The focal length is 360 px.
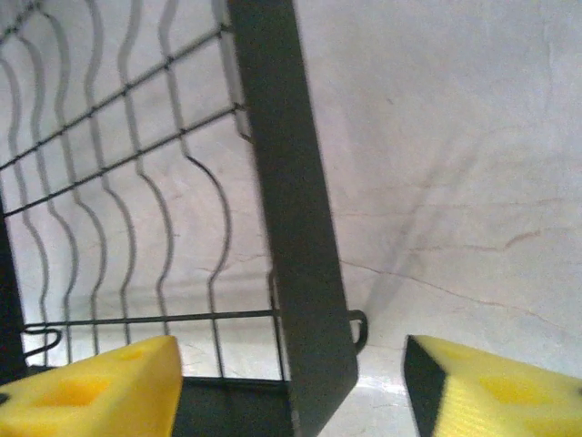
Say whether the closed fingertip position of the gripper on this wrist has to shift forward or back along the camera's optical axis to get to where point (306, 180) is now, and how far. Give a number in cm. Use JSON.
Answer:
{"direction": "forward", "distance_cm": 3.1}

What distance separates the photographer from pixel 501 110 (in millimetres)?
125

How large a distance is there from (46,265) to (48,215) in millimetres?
45

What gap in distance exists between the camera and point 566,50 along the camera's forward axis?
11.5cm

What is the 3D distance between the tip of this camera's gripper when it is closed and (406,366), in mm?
31

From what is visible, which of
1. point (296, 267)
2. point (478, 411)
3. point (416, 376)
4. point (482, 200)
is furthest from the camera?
point (482, 200)

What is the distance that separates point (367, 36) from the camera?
5.82 inches

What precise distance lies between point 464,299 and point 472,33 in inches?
3.88

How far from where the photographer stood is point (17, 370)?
0.258 meters

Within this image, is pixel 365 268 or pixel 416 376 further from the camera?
pixel 365 268

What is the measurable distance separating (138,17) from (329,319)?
0.700 feet

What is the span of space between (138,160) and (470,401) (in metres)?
0.223

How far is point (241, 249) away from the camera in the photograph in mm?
192

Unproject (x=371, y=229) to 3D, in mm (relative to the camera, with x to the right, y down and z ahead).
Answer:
(36, 4, 153)

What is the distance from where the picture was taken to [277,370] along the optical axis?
18.5 centimetres

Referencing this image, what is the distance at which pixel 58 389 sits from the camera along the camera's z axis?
0.069 metres

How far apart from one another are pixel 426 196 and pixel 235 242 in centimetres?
10.0

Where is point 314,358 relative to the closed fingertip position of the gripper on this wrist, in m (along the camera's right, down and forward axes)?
(0.007, 0.007, 0.016)

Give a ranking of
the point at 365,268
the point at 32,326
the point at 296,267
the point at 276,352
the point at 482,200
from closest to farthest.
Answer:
the point at 296,267 → the point at 482,200 → the point at 365,268 → the point at 276,352 → the point at 32,326

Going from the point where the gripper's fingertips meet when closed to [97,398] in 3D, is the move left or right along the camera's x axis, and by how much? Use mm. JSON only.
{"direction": "left", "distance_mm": 35}

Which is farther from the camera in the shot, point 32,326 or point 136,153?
point 32,326

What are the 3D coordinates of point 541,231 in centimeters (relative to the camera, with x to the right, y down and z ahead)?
(8.8, 0.4, 12.2)

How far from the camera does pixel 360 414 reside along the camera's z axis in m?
0.163

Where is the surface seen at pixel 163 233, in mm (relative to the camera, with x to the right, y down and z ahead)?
(-77, 9, 224)

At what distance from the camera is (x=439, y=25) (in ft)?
0.437

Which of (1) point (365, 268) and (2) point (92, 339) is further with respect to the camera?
(2) point (92, 339)

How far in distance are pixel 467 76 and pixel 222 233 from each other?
13.6 centimetres
